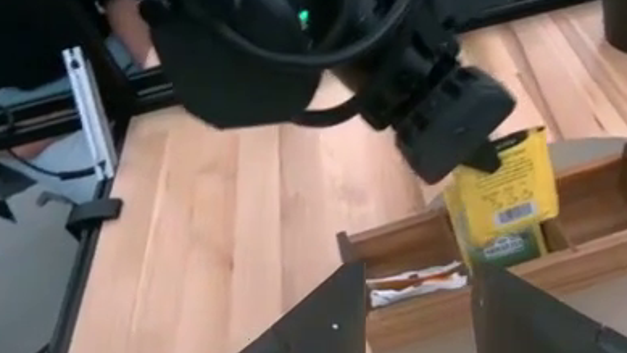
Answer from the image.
<question>Measured horizontally, which side edge of the photo is a shorter distance from the wooden tray at (x=621, y=216): right or left? Answer in JSON.</question>
<answer>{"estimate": "right"}</answer>
<question>Suppose the photo fades out column by column, beginning on the left. Is the yellow-green sachet at (x=505, y=200) gone before the middle of the picture? Answer in JSON.</question>
<answer>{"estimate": "no"}</answer>
